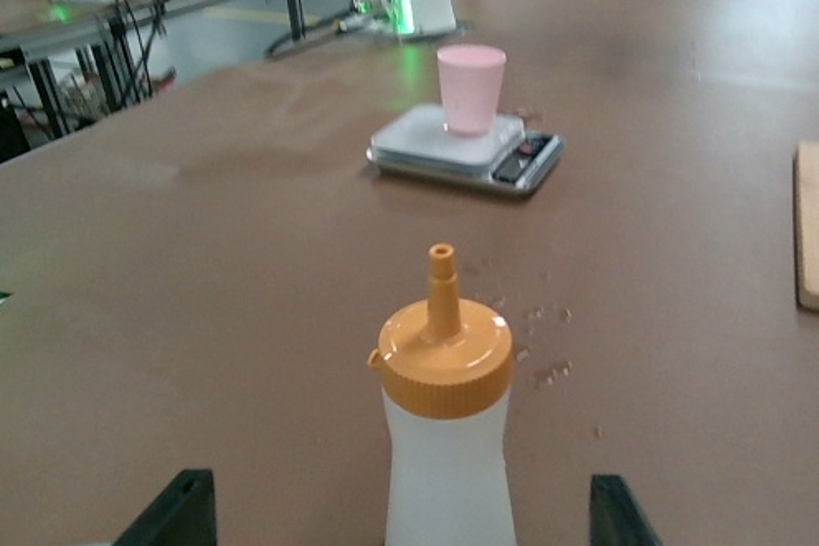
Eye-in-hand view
### For my lab report, what is the width of the pink cup, in mm? Answer in a sentence.
A gripper closing on the pink cup needs an opening of about 68 mm.

### what is distance of the bottle to the camera
Report lengths in mm. Answer in a sentence.
Along the camera's viewing axis, the bottle is 277 mm out.

### Next: overall length of the pink cup. Report lengths in mm. Answer in a sentence.
The span of the pink cup along its longest direction is 106 mm.

### what is distance of the pink cup to the camera
Report lengths in mm. Answer in a sentence.
The pink cup lies at roughly 692 mm from the camera.

### What is the direct line distance between the bottle at (448,498) and the pink cup at (471,84), in mm? Answer in a sentence.
The bottle and the pink cup are 507 mm apart.

